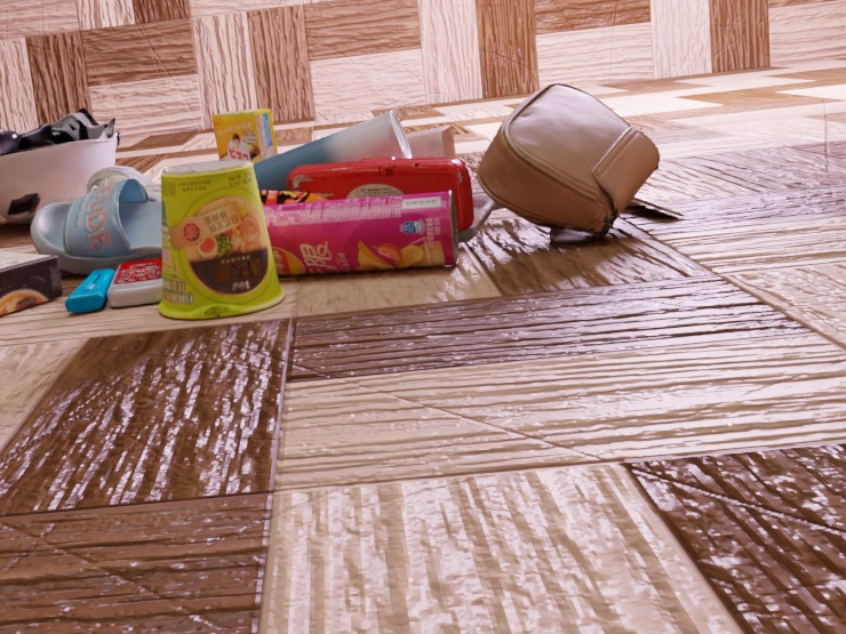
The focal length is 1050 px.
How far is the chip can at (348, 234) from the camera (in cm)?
97.3
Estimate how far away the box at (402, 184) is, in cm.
109.1
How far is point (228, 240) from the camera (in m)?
0.85
